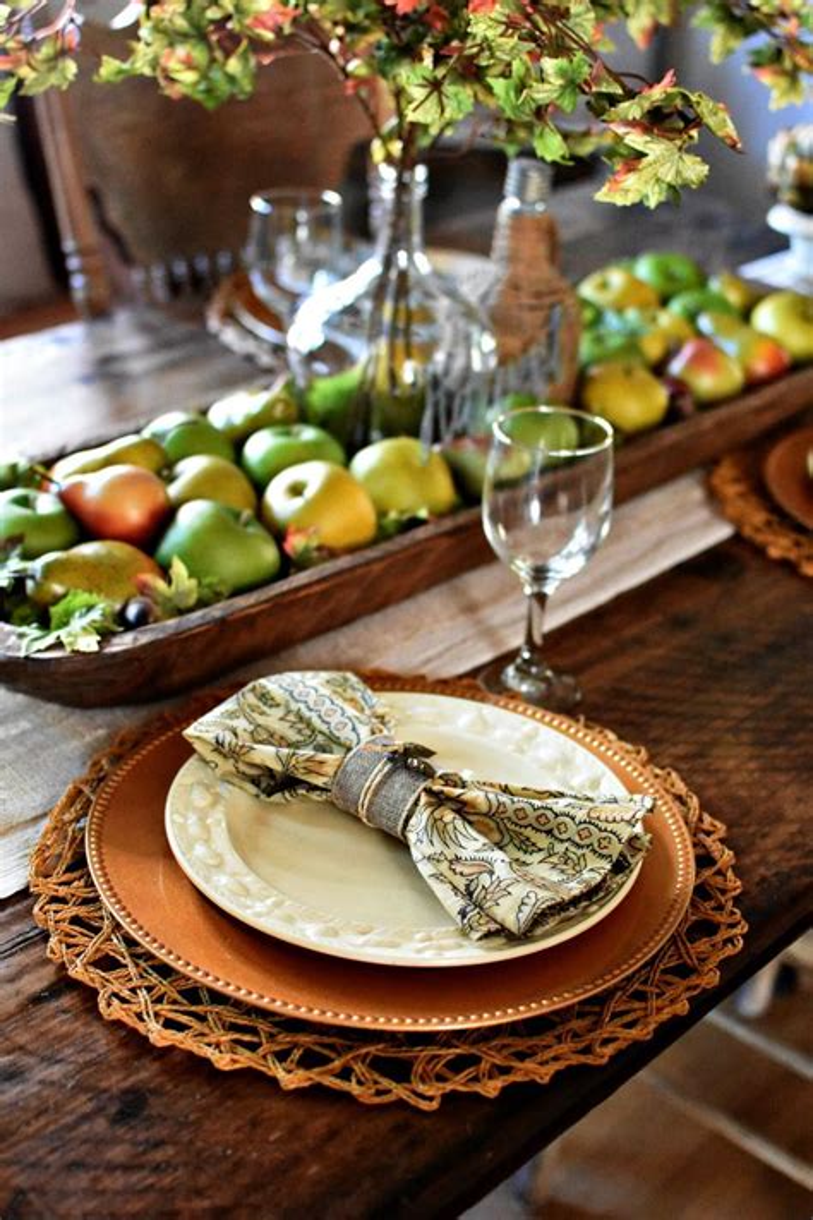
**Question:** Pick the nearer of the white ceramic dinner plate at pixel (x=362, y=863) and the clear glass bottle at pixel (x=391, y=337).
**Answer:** the white ceramic dinner plate

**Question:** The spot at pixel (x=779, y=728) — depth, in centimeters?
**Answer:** 131.2cm

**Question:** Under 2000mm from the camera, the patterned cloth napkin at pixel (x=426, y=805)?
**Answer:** yes

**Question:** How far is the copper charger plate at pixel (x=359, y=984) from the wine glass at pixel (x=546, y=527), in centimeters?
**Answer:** 37.1cm

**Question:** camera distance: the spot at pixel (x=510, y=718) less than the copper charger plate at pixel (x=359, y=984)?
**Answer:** no

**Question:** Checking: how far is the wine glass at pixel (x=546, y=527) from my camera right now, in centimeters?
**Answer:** 131.9cm

